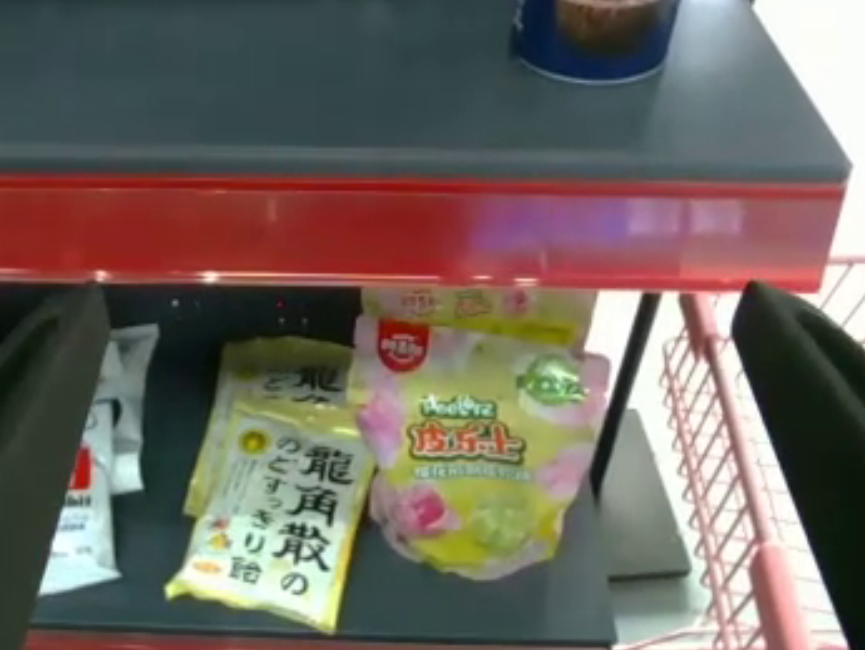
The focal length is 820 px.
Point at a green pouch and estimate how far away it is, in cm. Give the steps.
Location: (487, 452)
Opposite edges: (367, 440), (586, 469)
Size in the image = √((586 − 367)² + (469 − 440)²) = 221 px
Real size ≈ 15.2 cm
Distance = focal length × real size / size in the image = 820 × 15.2 / 221 = 56.4 cm
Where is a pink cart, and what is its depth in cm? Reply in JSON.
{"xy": [788, 616], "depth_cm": 39.2}
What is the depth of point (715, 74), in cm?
33.2
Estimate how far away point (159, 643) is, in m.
0.62
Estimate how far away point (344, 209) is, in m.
0.30
